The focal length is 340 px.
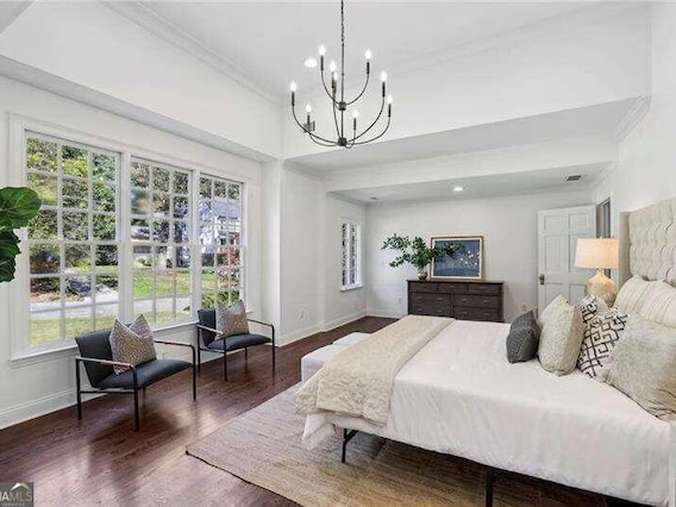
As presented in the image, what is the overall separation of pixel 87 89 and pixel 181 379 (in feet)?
8.99

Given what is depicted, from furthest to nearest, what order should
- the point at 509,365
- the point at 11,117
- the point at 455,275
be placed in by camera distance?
the point at 455,275 → the point at 11,117 → the point at 509,365

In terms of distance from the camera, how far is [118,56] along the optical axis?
288 cm

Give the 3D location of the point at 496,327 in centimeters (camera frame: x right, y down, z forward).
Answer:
(145, 68, 309)

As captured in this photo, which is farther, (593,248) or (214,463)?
(593,248)

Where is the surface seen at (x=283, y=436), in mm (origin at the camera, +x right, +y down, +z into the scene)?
(-379, 1283, 2391)

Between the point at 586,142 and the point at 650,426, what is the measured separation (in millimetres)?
3413

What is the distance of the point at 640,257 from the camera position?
8.54 feet

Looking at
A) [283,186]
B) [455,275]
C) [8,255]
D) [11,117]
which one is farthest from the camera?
[455,275]

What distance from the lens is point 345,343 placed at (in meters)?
3.10

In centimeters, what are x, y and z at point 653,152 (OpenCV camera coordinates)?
(249, -79, 266)

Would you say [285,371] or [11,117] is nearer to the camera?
[11,117]

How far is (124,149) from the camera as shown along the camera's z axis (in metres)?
3.27

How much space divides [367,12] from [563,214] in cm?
400

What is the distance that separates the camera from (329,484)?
1893 mm

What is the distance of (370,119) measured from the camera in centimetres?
391

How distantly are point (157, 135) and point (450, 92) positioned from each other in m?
3.08

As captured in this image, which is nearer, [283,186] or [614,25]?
[614,25]

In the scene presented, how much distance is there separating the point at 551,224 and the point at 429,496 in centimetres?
462

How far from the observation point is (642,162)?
9.56 feet

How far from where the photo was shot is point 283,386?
334 cm

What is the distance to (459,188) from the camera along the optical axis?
5314 mm

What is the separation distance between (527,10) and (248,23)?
242 cm
